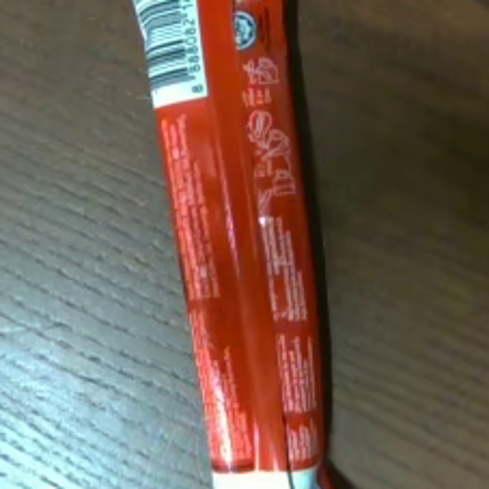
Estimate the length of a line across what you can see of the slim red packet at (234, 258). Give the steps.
Real size ≈ 2.8 cm
Edge pixels: (182, 267), (309, 246)
Size in the image = sqrt((309 - 182)^2 + (267 - 246)^2) = 129 px
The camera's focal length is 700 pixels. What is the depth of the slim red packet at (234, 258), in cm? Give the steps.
Distance from the camera = focal length * real size / size in the image = 700 * 2.8 / 129 = 15.2 cm
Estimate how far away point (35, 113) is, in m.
0.166
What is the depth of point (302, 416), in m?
0.154
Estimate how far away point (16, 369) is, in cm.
17.7
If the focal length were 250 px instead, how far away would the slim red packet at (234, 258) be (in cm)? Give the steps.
Distance from the camera = focal length * real size / size in the image = 250 * 2.8 / 129 = 5.4 cm
